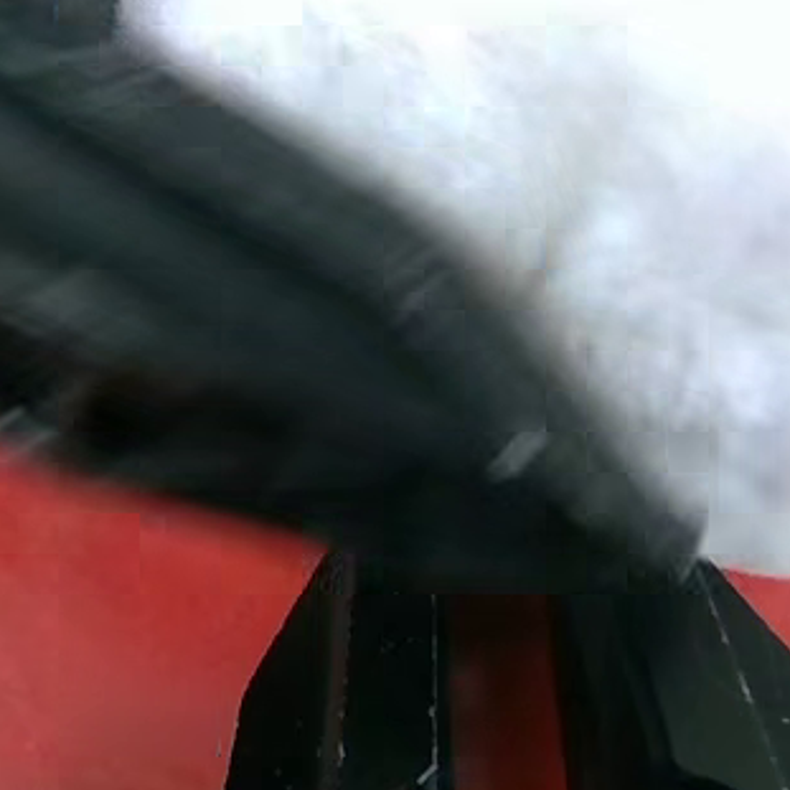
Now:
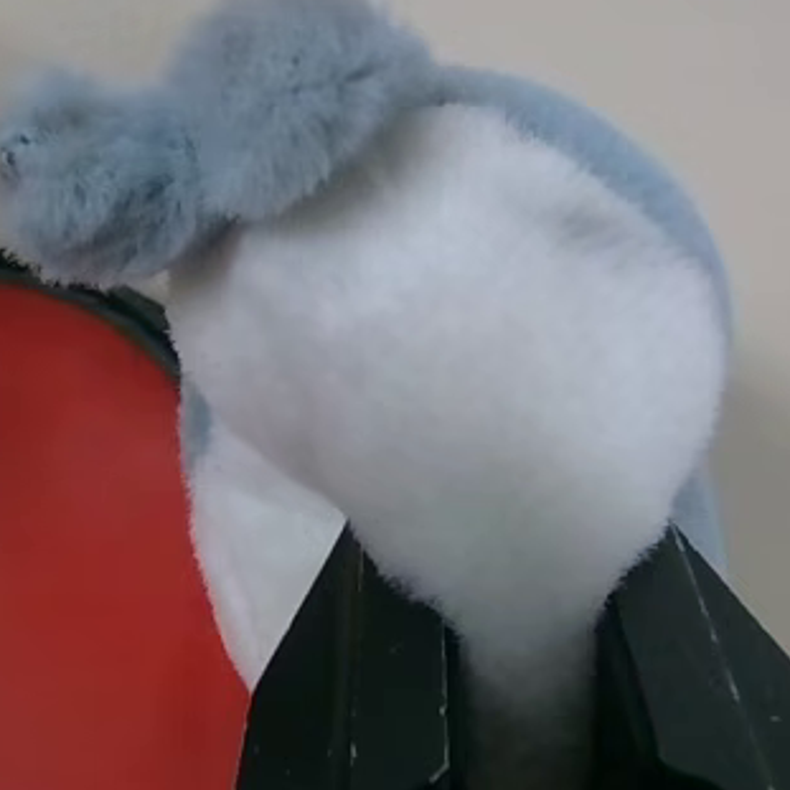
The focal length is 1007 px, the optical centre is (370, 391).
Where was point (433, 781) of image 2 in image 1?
on the gripper
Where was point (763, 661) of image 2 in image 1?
on the gripper
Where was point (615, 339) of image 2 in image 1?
moved
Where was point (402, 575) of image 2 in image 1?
moved
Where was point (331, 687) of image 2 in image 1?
on the gripper
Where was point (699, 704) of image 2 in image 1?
on the gripper
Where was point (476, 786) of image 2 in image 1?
on the gripper
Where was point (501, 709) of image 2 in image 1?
moved
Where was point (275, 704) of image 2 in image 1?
on the gripper
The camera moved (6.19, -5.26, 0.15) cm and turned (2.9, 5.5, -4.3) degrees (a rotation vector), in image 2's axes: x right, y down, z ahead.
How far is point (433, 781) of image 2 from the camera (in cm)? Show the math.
In image 1: it moves with the camera, so can't triangulate
Estimated depth ≈ 5.8 cm
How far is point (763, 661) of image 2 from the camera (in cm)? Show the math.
In image 1: it moves with the camera, so can't triangulate
Estimated depth ≈ 6.4 cm
